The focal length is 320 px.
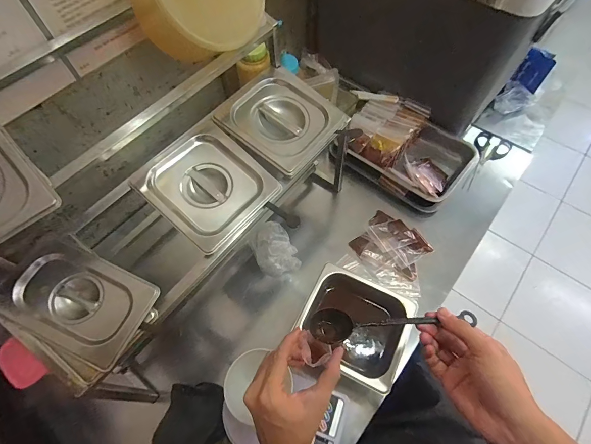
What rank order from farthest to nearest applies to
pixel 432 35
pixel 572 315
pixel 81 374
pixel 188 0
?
pixel 572 315, pixel 432 35, pixel 188 0, pixel 81 374

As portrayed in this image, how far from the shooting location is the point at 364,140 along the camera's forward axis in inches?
31.49

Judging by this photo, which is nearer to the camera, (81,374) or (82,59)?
(81,374)

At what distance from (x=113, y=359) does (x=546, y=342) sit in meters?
1.796

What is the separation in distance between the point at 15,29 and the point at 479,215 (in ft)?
3.150

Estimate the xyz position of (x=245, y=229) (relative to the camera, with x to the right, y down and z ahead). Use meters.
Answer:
(-0.078, 0.012, 0.509)

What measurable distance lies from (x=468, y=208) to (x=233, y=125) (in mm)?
638

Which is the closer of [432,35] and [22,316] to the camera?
[22,316]

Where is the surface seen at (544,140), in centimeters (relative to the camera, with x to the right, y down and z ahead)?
(151.1, -49.3, 197.1)

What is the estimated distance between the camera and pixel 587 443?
1.378 metres

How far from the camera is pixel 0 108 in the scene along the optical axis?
459mm

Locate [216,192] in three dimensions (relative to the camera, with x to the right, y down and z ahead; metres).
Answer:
(-0.124, -0.046, 0.509)

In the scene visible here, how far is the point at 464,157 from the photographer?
2.590 ft

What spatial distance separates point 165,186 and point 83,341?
0.239m

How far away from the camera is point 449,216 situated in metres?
0.864

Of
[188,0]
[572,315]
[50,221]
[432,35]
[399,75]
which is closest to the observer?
[188,0]

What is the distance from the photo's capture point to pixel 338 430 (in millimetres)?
536

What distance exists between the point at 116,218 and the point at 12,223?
412 millimetres

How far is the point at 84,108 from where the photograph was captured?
0.551 metres

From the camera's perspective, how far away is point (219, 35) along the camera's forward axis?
469mm

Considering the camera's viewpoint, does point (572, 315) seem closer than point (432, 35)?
No

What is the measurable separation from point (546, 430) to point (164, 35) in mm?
709

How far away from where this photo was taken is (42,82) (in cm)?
48.6
